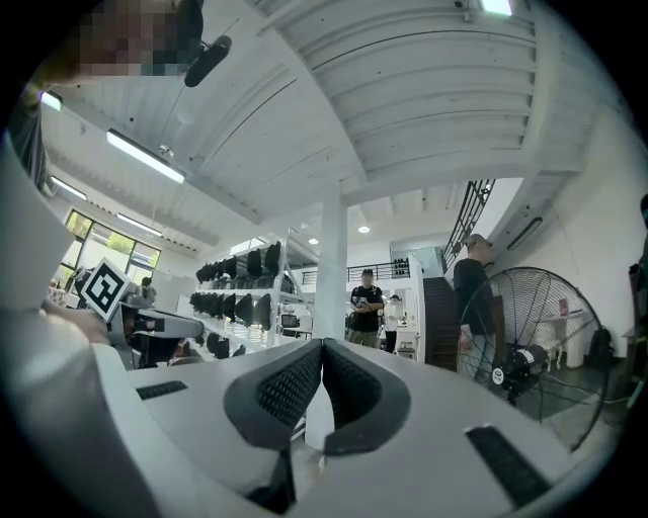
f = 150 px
Input: what is distance between point x=271, y=254 and point x=371, y=159
(Unit: metres) Format: JSON
Output: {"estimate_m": 1.44}
Input: Compare the depth of point x=271, y=254 and point x=371, y=159. Which is farther? Format: JSON
Output: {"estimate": "point x=371, y=159"}
Input: Between point x=211, y=272 and point x=375, y=153, how far is it in metres? Format: JSON
Output: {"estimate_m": 2.37}
Input: Next, the distance between point x=250, y=348 and point x=272, y=293. (Unit: metres) Format: JSON
Output: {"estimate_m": 0.47}
Input: Figure out whether point x=272, y=293 or point x=400, y=144 is nearer the camera. Format: JSON
Output: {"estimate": "point x=272, y=293"}
